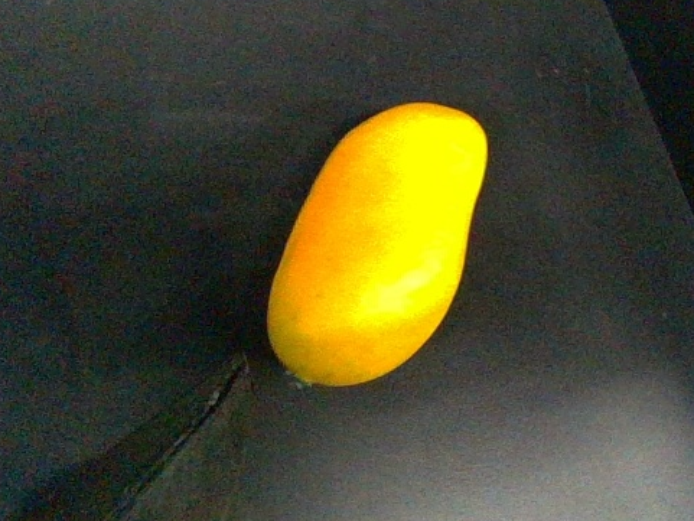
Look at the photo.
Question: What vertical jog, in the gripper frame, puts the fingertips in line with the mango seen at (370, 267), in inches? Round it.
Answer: down: 1 in

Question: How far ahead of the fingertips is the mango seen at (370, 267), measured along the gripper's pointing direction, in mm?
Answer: approx. 71 mm

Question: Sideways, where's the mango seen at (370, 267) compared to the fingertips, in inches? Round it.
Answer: left: 1 in

